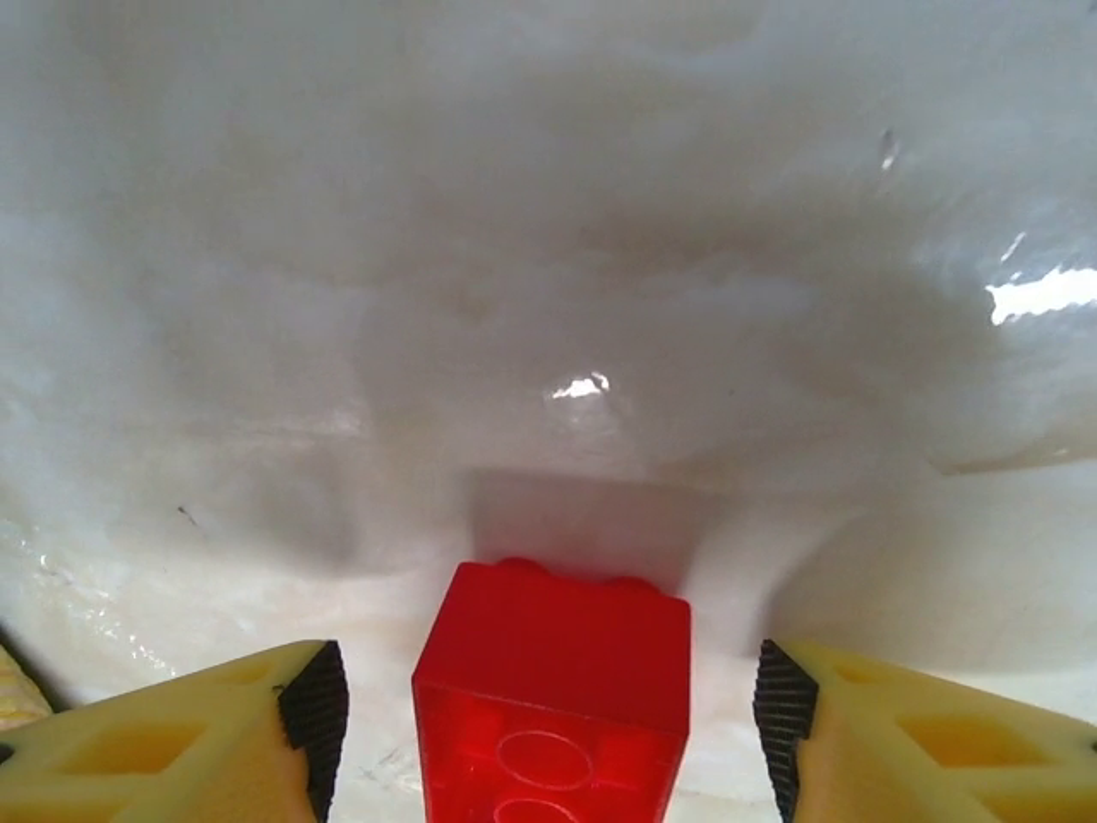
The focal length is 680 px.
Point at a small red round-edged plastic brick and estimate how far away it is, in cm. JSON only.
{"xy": [551, 681], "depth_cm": 7.7}
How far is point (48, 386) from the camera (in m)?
0.096
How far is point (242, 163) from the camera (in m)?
0.073
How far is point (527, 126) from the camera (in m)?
0.065
